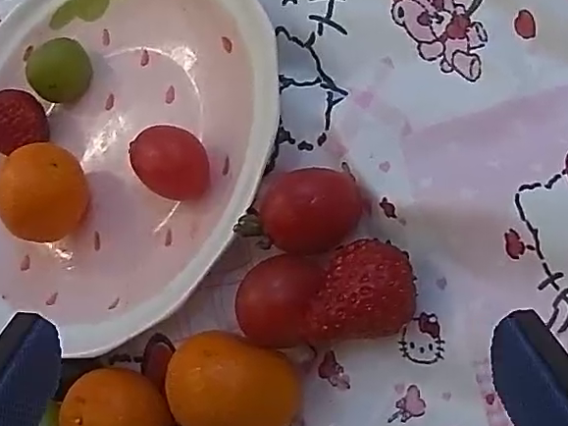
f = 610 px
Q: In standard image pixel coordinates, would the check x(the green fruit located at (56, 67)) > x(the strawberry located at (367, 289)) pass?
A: no
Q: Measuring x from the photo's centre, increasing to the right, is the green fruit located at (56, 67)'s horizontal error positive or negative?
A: negative
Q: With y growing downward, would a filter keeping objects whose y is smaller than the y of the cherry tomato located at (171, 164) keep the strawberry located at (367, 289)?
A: no
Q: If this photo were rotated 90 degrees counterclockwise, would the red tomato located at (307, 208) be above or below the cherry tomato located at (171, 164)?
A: above
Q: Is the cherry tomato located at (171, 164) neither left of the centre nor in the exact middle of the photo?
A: no
